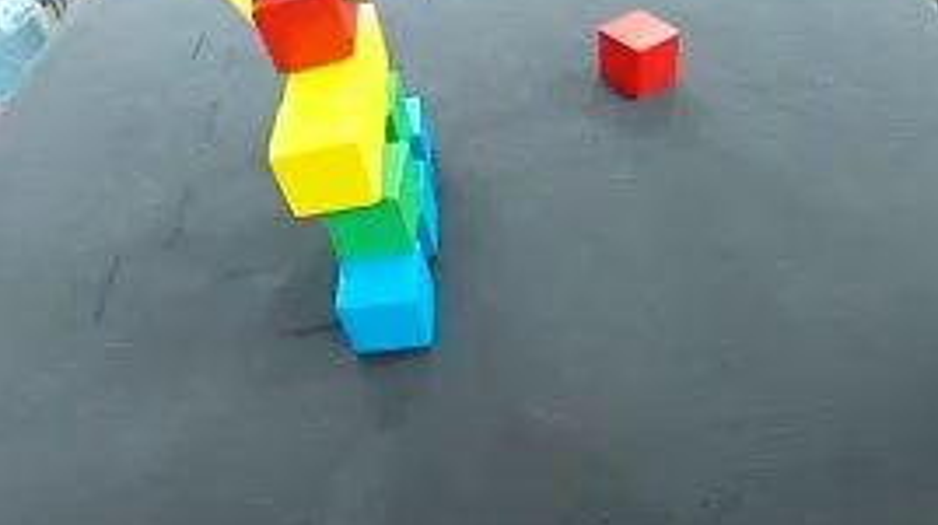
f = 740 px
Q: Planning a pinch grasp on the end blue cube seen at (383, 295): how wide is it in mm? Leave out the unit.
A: 35
